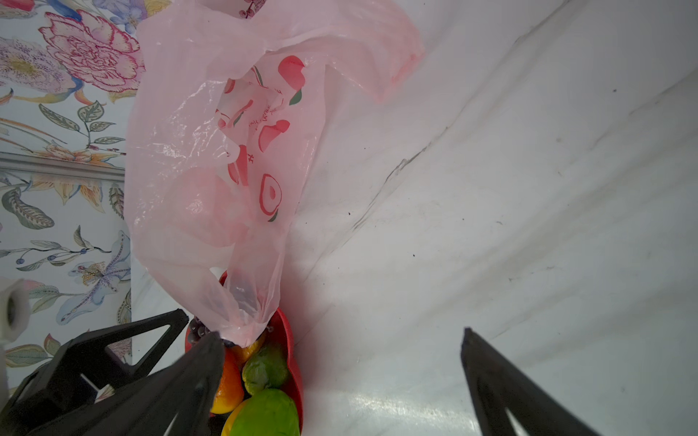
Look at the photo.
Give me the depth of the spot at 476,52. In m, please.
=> ~0.225 metres.
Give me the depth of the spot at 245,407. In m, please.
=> ~0.241 metres.
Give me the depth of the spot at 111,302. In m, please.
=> ~0.684 metres.
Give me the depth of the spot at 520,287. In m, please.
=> ~0.201 metres.
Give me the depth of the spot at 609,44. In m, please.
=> ~0.178 metres.
